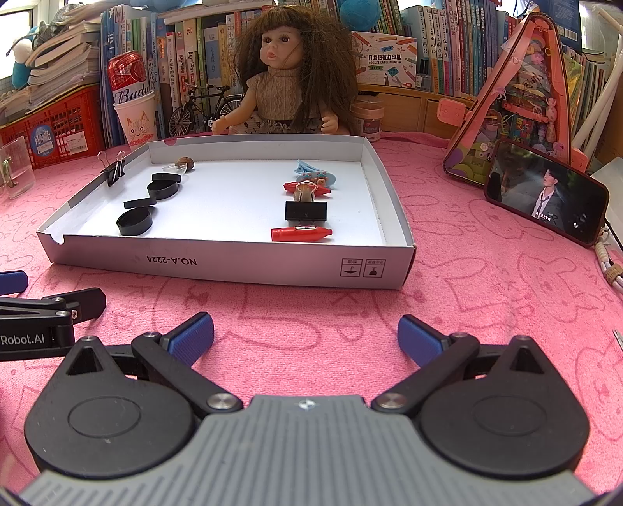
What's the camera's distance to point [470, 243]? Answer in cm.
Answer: Close to 22.4 cm.
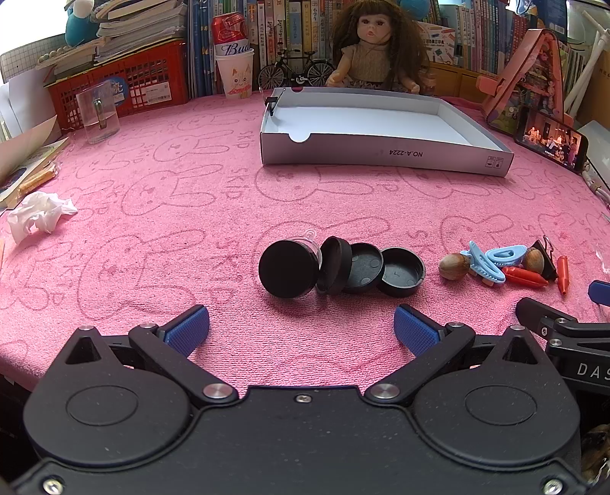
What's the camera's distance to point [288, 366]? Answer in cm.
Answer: Close to 13.5 cm.
